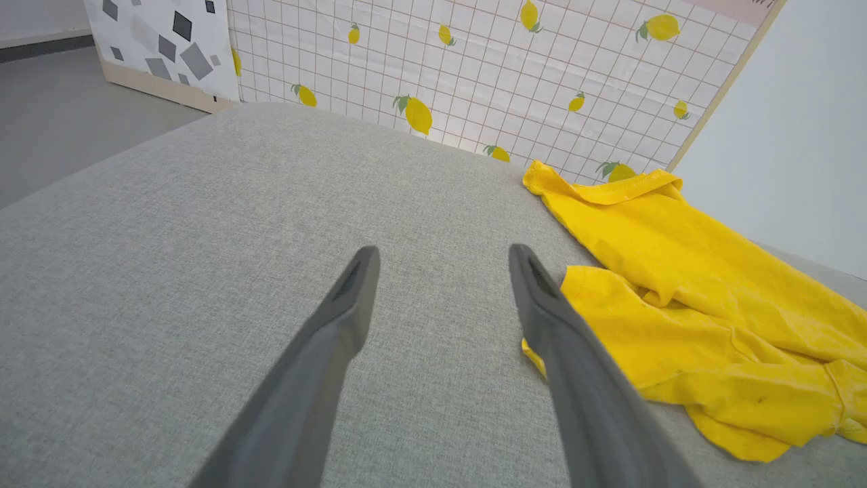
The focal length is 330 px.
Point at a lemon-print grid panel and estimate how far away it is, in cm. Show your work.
Location: (474, 68)
Edge pixels: (240, 91), (719, 91)
Apparent span = 719 - 240 = 479 px
True span ≈ 127.3 cm
Depth = focal length × true span / apparent span = 330 × 127.3 / 479 = 87.7 cm
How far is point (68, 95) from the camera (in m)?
1.001
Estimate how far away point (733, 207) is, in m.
1.034
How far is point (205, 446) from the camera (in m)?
0.140
